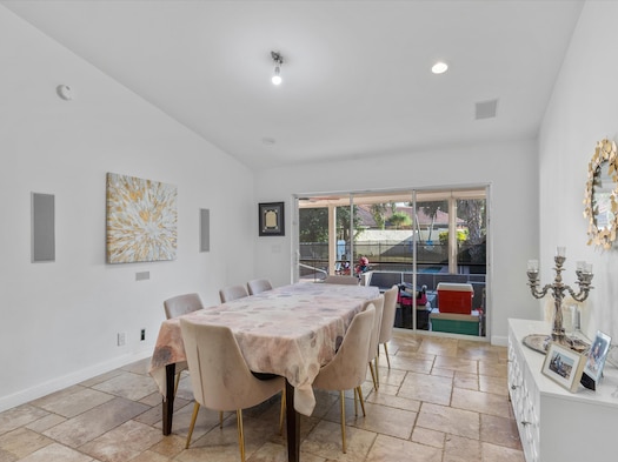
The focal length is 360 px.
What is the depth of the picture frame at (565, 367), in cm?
162.6
